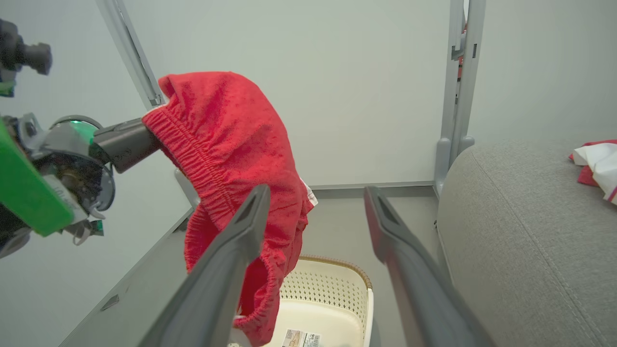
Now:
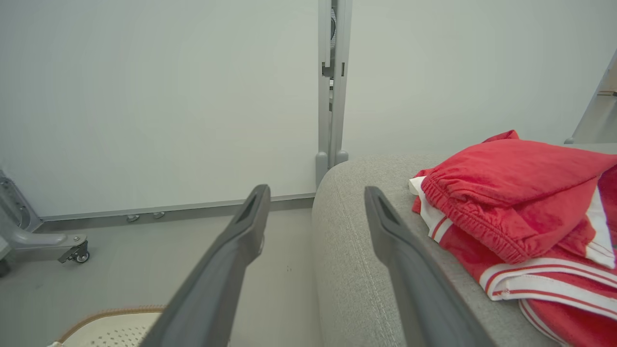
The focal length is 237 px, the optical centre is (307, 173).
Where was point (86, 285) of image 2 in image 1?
hidden
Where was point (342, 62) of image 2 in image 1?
[474, 44]
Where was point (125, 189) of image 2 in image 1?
hidden
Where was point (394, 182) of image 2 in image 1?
[550, 157]
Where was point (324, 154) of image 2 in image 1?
[447, 140]
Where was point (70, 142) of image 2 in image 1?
hidden
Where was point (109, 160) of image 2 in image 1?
hidden
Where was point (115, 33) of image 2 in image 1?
[272, 45]
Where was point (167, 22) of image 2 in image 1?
[310, 30]
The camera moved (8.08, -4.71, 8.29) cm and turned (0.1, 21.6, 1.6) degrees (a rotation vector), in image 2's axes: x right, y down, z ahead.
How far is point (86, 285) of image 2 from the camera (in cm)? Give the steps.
Same point in image 1: hidden, so can't triangulate
Estimated depth ≈ 61.2 cm
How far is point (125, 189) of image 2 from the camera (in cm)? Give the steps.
Same point in image 1: hidden, so can't triangulate
Estimated depth ≈ 72.6 cm
